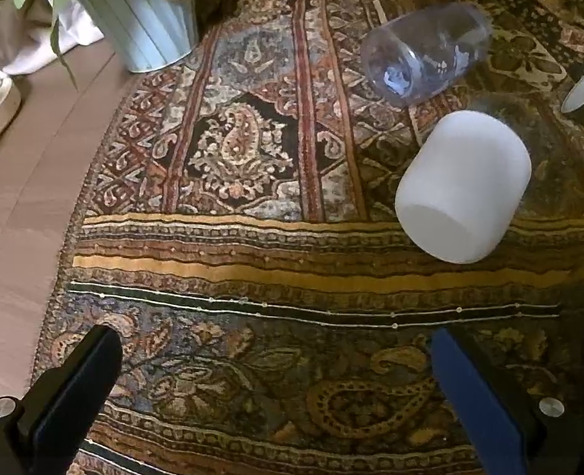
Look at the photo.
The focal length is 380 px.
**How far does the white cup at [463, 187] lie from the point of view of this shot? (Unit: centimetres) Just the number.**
17.3

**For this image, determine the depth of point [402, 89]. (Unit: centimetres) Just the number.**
26.4

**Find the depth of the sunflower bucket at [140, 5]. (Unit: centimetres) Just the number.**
30.4

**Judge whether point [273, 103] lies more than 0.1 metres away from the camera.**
yes

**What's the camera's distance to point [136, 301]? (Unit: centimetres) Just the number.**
22.6

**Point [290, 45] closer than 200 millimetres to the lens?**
no

